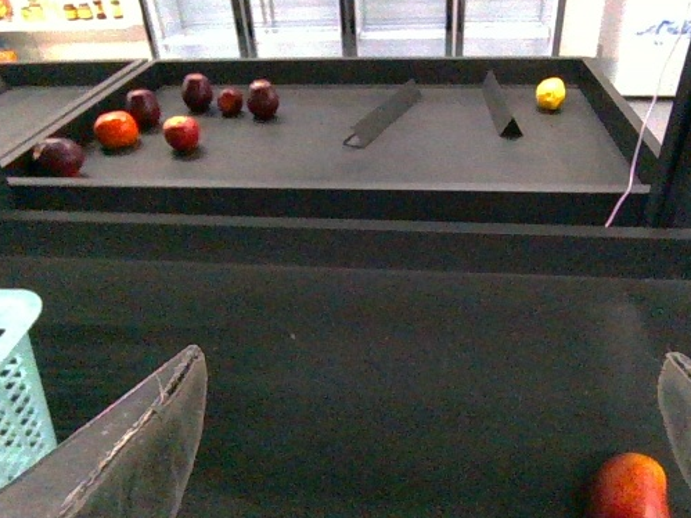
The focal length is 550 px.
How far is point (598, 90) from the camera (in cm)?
125.5
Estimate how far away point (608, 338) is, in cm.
68.1
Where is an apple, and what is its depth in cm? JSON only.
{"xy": [182, 129], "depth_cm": 109.3}
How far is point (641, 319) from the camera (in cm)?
70.8
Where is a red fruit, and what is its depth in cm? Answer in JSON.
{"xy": [141, 104], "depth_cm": 121.1}
